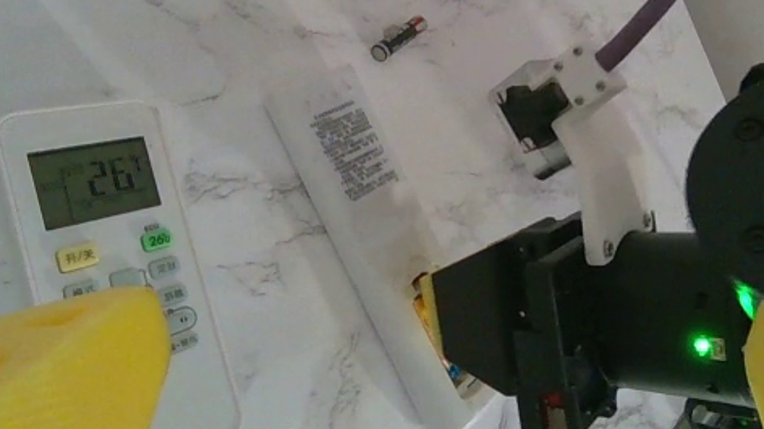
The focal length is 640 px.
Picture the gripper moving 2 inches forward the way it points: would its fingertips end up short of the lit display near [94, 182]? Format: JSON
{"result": true}

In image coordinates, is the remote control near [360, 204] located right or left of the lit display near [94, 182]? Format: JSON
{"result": "right"}

